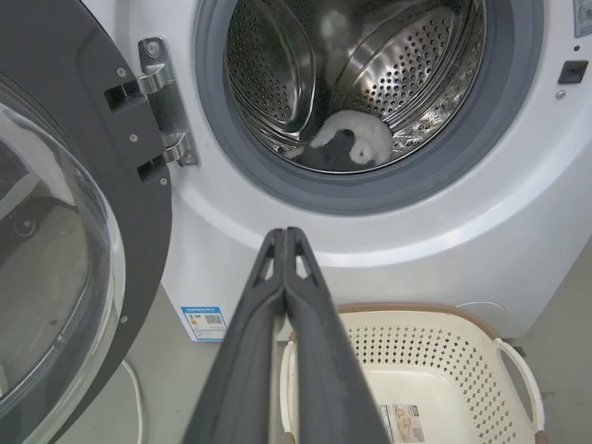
Estimate the camera's range to the point at <333, 225>. Use centimeters. Roughly is fine.
=> 45 cm
Measure the point at <124, 76> to the point at <333, 225>, straight line. Use centimeters. Roughly is fine.
=> 30 cm
Is the distance from the camera to the point at <150, 357> smaller than the distance from the camera to the point at <430, 143>? Yes or no?
=> No
What's the camera's distance to the point at <519, 101> in centimeters? Roughly is fine.
=> 33 cm
Range to the point at <513, 387> in centimeters? Roughly is fine.
=> 42 cm
How far from the point at <519, 101> is the point at <430, 143> in centimeters? Roughly is fine.
=> 12 cm
